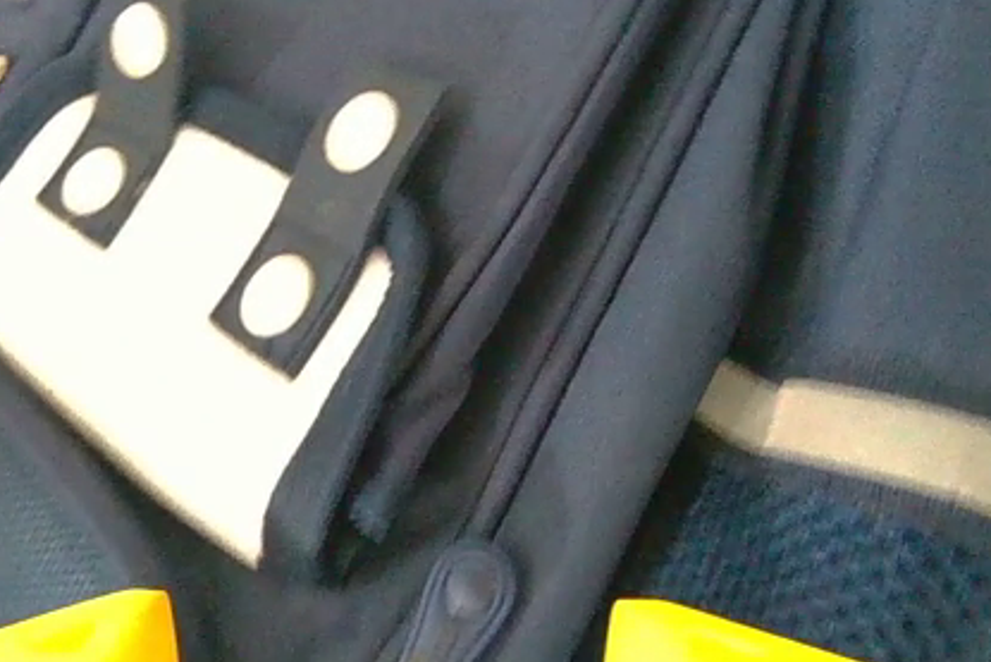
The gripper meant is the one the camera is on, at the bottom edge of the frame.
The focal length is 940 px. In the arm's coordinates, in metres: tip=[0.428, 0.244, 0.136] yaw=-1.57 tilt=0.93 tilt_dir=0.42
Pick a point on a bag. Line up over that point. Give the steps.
Bag: at (533, 84)
Spot straight below the gripper: (568, 653)
Offset right in the image ≈ 0.005 m (as if seen from straight overhead; perspective puts the point's pixel left of the landing spot)
Offset up in the image ≈ 0.089 m
Image right, in the arm's axes = (cos(yaw), sin(yaw)) = (cos(-1.57), sin(-1.57)) = (0.001, -1.000)
Image up, in the arm's axes = (-sin(yaw), cos(yaw)) = (1.000, 0.001)
Move = offset right * image right + offset up * image up = 0.005 * (0.001, -1.000) + 0.089 * (1.000, 0.001) = (0.089, -0.005) m
Goal = tip + move = (0.428, 0.244) + (0.089, -0.005) = (0.517, 0.239) m
Length of the move = sqrt(0.089^2 + (-0.005)^2) = 0.089 m
Already lined up (within 0.02 m)? 0.089 >= 0.02, so no
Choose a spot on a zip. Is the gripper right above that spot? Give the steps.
Zip: at (469, 591)
Spot straight below the gripper: (568, 653)
Offset right in the image ≈ -0.013 m
Offset up in the image ≈ 0.009 m
Image right, in the arm's axes = (cos(yaw), sin(yaw)) = (cos(-1.57), sin(-1.57)) = (0.001, -1.000)
Image up, in the arm's axes = (-sin(yaw), cos(yaw)) = (1.000, 0.001)
Move = offset right * image right + offset up * image up = -0.013 * (0.001, -1.000) + 0.009 * (1.000, 0.001) = (0.009, 0.013) m
Goal = tip + move = (0.428, 0.244) + (0.009, 0.013) = (0.437, 0.257) m
Length of the move = sqrt(0.009^2 + 0.013^2) = 0.016 m
Lined up (within 0.02 m)? 0.016 < 0.02, so yes
